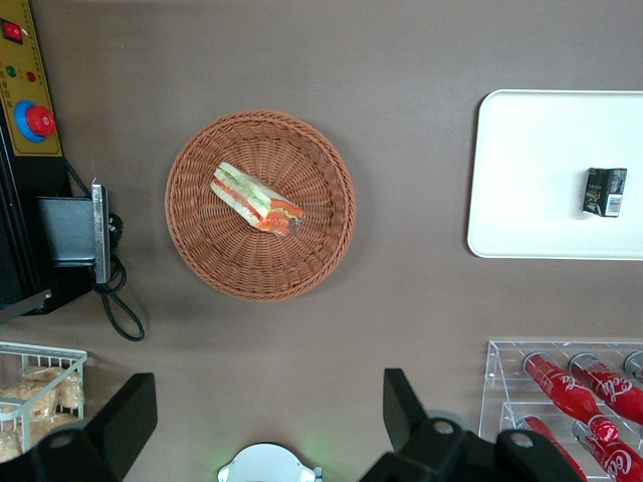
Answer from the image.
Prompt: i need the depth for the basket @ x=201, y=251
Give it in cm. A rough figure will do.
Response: 64 cm from the camera.

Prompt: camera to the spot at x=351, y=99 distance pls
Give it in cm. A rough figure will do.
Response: Approximately 61 cm.

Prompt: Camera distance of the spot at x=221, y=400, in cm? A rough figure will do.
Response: Somewhere near 73 cm.

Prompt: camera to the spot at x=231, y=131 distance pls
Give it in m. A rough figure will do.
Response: It's roughly 0.59 m from the lens.

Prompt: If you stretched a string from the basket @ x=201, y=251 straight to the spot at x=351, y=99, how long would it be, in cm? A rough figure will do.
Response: I get 34 cm.

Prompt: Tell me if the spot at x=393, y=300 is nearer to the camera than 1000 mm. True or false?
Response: true

